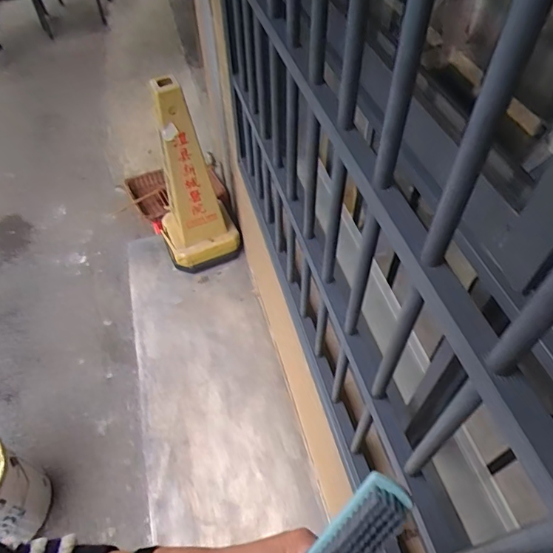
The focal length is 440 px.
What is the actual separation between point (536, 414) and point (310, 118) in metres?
0.49

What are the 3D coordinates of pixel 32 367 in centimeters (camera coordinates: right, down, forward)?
(-101.0, 37.4, 181.3)

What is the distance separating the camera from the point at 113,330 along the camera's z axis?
6.131ft

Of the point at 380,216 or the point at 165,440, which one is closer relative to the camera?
the point at 380,216

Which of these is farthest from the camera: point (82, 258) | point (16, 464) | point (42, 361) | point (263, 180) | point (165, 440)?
point (82, 258)

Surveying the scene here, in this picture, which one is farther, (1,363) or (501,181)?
(1,363)

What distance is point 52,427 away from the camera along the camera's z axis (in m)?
1.67

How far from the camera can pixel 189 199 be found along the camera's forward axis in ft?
5.50

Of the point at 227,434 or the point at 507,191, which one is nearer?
the point at 507,191

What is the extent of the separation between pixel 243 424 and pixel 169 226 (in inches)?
35.75

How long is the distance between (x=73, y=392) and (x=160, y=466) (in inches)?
22.86

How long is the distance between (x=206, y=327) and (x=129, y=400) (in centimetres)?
39.8

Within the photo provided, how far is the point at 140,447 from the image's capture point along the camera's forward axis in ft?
4.92

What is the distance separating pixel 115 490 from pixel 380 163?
1.60 m

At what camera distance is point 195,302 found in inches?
71.90

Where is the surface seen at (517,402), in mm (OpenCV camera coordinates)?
(172, 90, 314)

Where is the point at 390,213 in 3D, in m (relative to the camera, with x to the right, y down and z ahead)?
(0.121, -0.067, 0.464)

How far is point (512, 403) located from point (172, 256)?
1659mm

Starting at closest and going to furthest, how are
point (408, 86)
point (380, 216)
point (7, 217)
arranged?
point (408, 86)
point (380, 216)
point (7, 217)

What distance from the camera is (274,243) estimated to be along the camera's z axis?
3.761ft

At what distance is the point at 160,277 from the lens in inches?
73.54

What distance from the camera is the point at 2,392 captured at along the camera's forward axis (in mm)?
1772

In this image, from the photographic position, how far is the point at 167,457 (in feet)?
4.68
